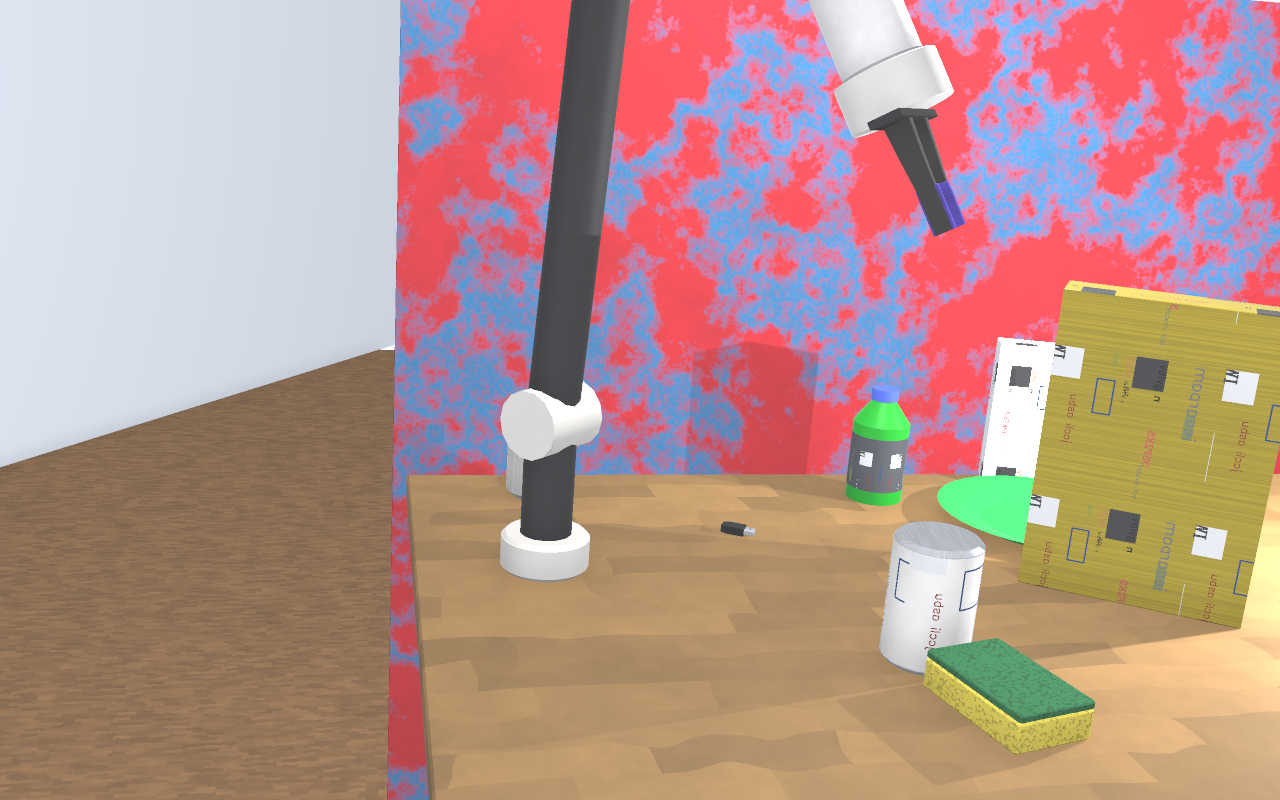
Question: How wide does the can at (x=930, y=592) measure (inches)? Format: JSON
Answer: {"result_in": 2.8}

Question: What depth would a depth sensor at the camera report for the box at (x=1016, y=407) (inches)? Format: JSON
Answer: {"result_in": 59.2}

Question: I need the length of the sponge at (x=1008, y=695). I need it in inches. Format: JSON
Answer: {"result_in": 4.9}

